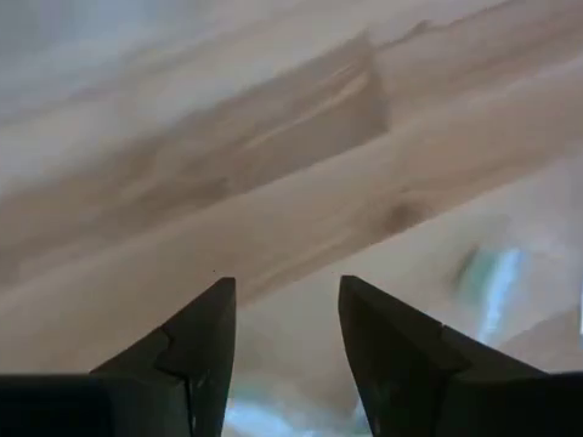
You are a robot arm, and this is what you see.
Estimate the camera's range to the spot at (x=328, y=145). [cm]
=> Estimated at 16.0 cm.
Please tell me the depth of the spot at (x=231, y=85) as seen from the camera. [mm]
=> About 141 mm from the camera.
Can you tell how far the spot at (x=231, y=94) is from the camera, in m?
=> Somewhere near 0.141 m.
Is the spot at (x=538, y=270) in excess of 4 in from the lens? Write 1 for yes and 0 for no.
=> 1
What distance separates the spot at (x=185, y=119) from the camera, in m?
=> 0.137 m or so.
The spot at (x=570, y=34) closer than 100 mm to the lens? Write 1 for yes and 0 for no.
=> 0
